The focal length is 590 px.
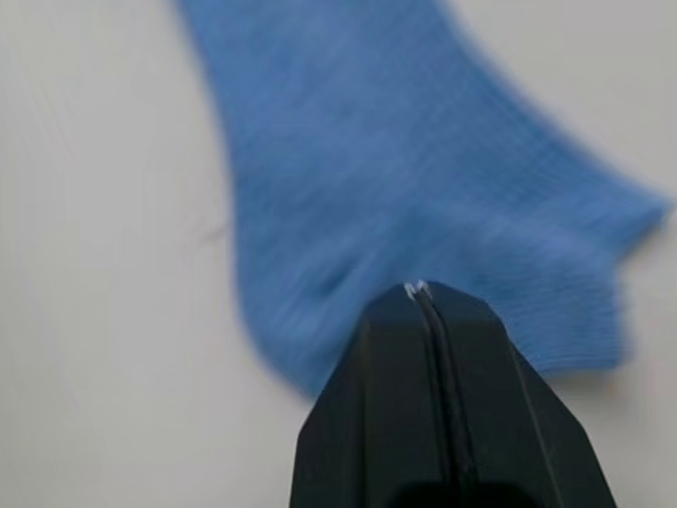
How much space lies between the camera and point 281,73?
0.169 meters

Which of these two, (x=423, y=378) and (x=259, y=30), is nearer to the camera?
(x=423, y=378)

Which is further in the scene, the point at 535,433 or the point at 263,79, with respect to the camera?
the point at 263,79

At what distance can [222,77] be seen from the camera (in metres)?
0.172

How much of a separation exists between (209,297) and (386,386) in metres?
0.077

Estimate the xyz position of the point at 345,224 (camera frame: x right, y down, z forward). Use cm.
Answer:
(0.2, -0.6, 13.3)

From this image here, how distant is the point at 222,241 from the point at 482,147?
0.225 ft

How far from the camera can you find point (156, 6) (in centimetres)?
19.5

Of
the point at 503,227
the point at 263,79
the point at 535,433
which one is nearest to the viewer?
the point at 535,433

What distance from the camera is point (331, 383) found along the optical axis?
7.4cm

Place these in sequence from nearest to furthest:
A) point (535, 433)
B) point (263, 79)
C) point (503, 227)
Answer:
point (535, 433) → point (503, 227) → point (263, 79)

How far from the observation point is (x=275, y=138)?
154 millimetres

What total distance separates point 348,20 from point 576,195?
0.089 metres

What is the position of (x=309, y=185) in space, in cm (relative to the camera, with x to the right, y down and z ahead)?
(-0.7, -1.6, 14.2)

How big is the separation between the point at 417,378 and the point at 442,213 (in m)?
0.067

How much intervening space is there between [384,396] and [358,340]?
0.038ft

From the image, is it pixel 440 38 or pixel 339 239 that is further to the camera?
pixel 440 38

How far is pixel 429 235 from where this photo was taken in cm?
12.3

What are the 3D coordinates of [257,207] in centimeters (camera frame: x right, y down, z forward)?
(-1.9, -1.1, 14.2)

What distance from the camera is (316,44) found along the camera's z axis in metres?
0.175

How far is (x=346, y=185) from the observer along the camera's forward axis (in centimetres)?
14.1

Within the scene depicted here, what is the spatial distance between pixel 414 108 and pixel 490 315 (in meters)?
0.094

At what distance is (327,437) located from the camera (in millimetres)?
65
